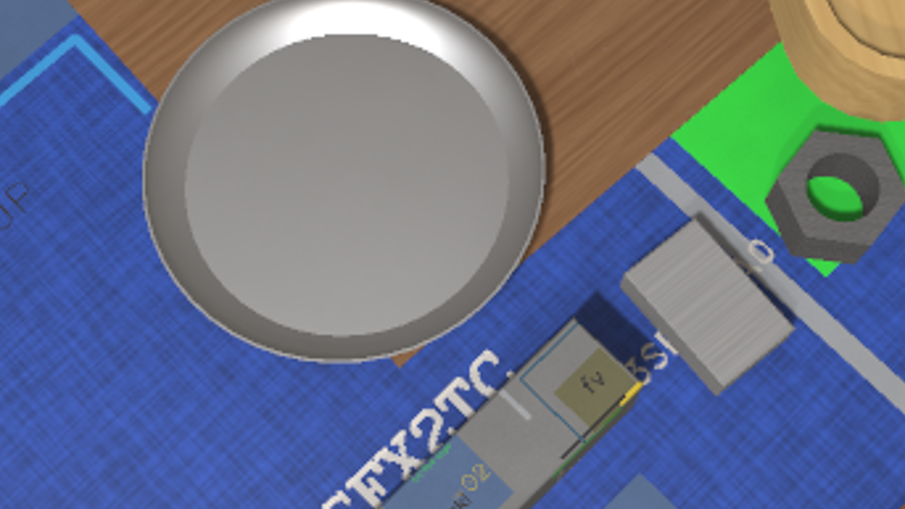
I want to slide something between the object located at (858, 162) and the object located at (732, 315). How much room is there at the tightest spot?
0.9 inches
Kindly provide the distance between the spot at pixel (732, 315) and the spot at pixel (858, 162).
2.8 inches
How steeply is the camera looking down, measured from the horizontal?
71 deg
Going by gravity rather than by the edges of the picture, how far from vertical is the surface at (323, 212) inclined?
90 deg
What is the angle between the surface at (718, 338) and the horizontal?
0 deg
